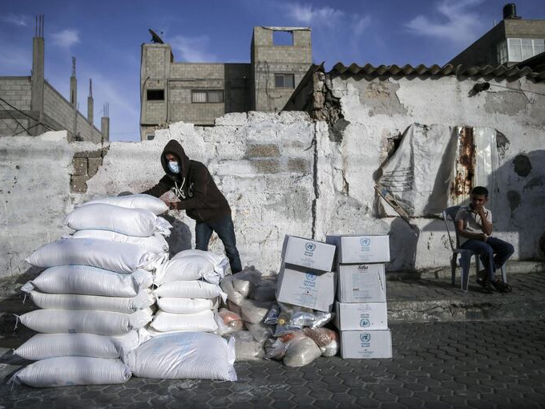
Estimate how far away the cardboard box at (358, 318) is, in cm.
290.0
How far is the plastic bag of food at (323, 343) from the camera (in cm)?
292.6
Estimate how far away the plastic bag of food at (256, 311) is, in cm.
317.0
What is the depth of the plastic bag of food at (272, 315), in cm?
307.4
